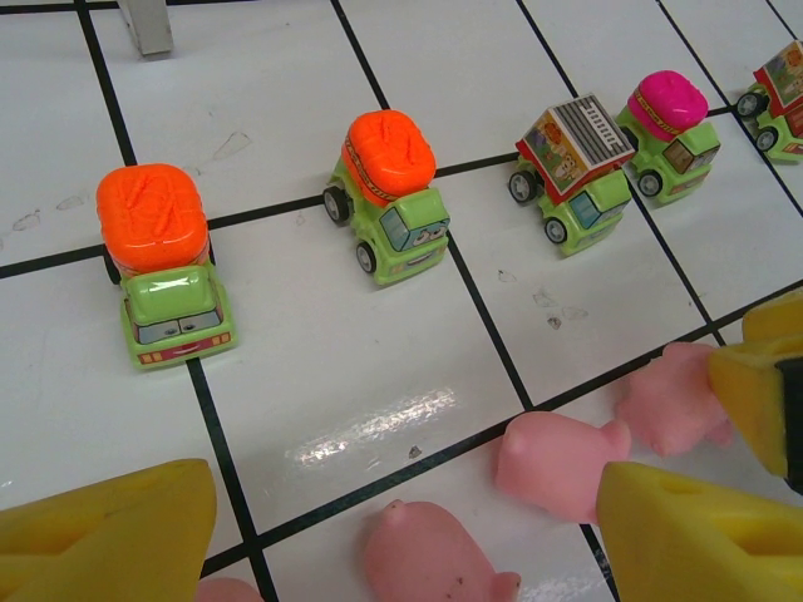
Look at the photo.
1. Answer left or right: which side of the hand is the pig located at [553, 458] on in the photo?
right
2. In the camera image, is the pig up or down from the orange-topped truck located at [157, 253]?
down
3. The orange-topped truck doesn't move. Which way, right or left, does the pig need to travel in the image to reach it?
left
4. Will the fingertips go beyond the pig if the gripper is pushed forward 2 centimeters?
no
